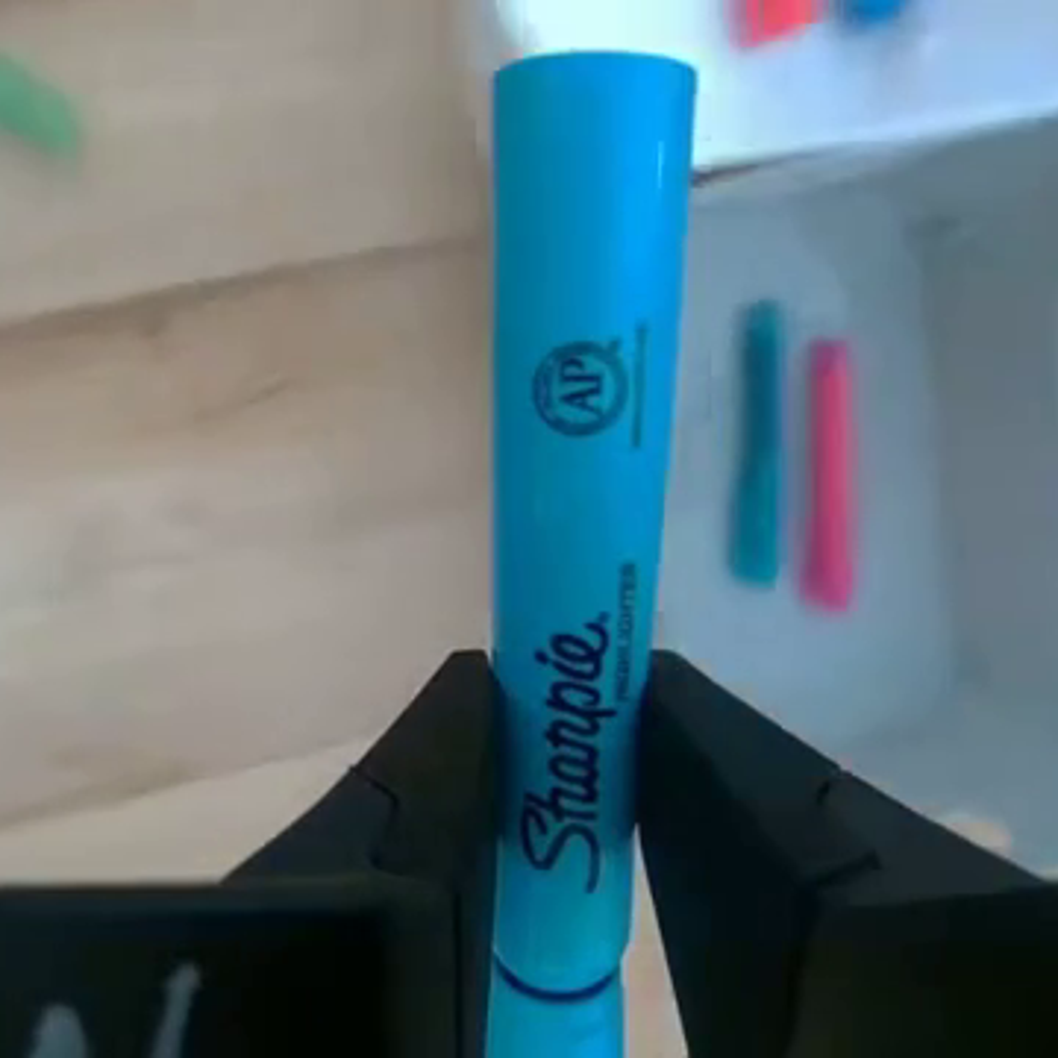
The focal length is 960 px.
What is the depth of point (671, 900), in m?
0.085
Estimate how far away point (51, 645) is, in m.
0.261
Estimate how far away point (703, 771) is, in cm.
7.6
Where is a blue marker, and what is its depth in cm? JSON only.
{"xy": [583, 442], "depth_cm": 7.9}
